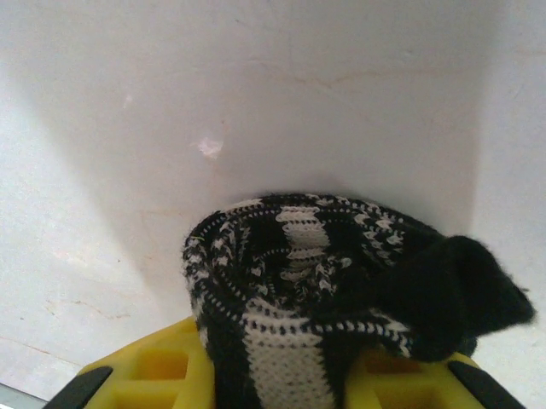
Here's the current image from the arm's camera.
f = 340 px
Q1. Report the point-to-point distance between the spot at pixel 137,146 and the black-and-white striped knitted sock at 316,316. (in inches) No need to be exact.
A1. 2

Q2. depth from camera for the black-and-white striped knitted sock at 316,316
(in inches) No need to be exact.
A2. 2

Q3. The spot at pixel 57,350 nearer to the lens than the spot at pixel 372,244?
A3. no

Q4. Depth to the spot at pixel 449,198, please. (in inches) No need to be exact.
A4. 3

